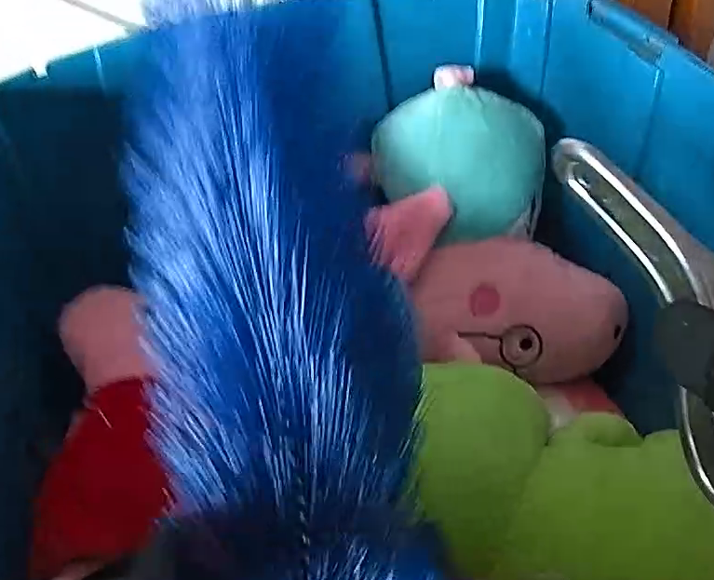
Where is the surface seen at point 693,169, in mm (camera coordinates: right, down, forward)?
(162, -64, 239)

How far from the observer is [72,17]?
17.80 inches

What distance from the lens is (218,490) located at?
108 millimetres

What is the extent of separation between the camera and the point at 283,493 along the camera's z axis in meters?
0.107

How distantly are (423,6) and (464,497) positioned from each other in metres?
0.292

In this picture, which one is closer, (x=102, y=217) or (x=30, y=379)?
(x=30, y=379)

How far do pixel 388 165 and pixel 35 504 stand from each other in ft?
0.918

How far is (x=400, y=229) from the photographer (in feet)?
1.071

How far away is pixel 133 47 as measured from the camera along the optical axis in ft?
0.980

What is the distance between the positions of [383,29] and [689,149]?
193 mm

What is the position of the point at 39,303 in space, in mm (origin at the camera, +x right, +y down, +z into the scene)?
(-190, 2, 310)

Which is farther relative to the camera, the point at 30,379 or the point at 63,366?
the point at 63,366

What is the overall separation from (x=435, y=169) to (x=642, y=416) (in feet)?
0.599

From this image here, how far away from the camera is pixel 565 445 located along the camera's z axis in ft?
0.649

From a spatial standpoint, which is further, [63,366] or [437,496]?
[63,366]

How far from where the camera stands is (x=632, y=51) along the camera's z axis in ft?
0.858

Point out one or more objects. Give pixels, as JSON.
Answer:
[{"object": "blue bristle brush", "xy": [276, 336]}]

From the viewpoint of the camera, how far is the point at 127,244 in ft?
1.192
